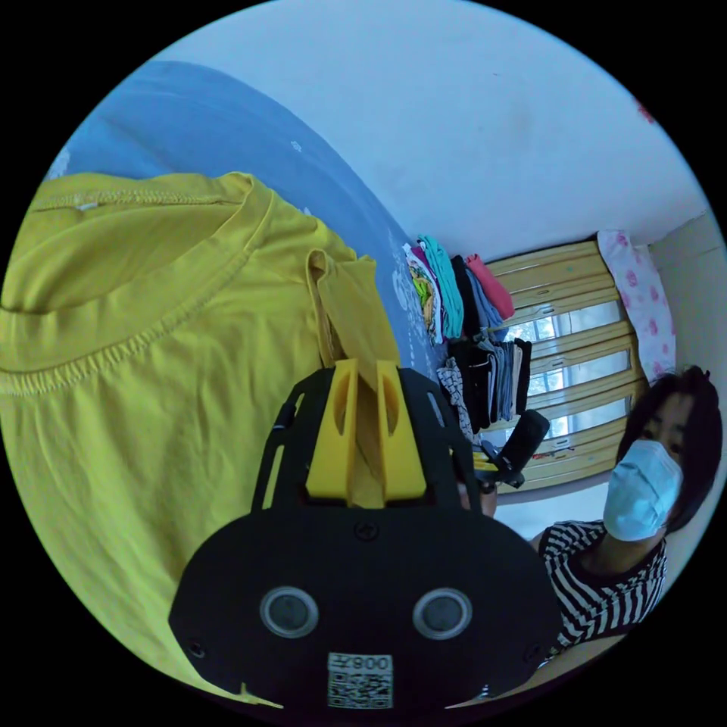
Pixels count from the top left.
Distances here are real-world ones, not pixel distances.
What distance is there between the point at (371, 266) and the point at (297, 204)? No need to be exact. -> 16 centimetres
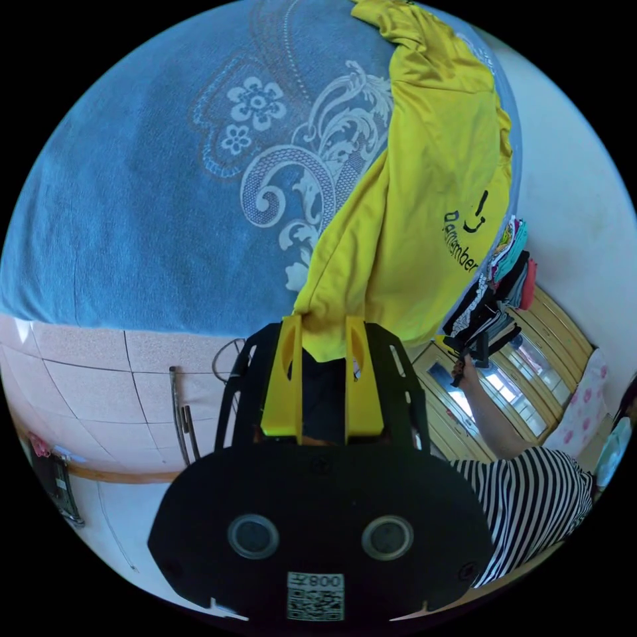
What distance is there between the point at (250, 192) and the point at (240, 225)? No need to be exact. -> 3 centimetres
